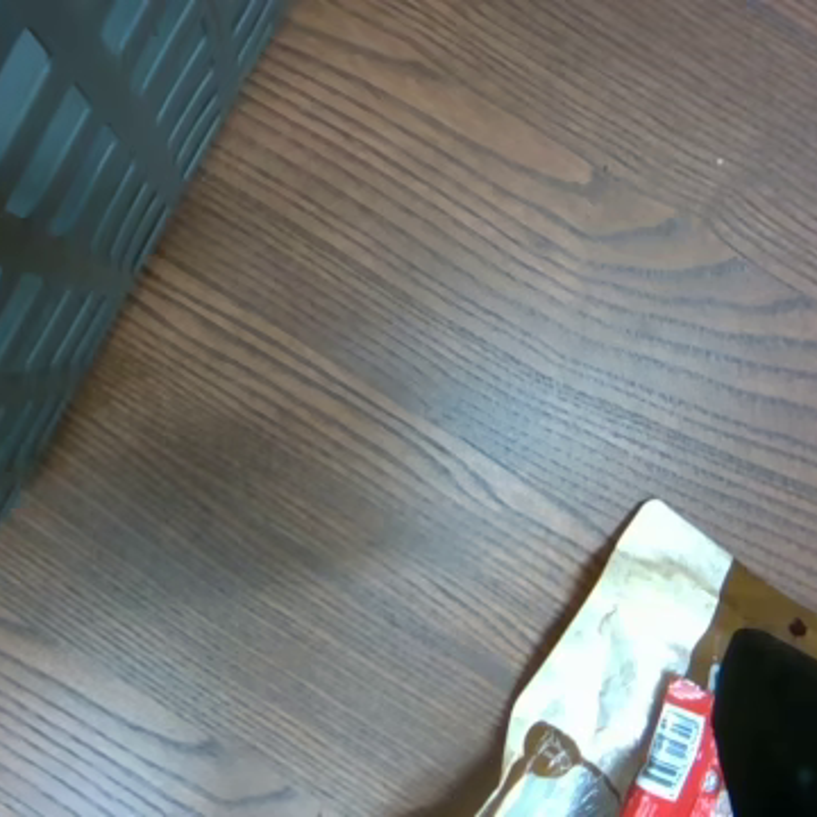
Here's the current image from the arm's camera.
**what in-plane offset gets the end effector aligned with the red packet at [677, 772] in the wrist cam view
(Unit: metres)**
0.139 to the right; 0.173 down

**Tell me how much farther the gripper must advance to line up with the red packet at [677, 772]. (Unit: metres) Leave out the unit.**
0.118

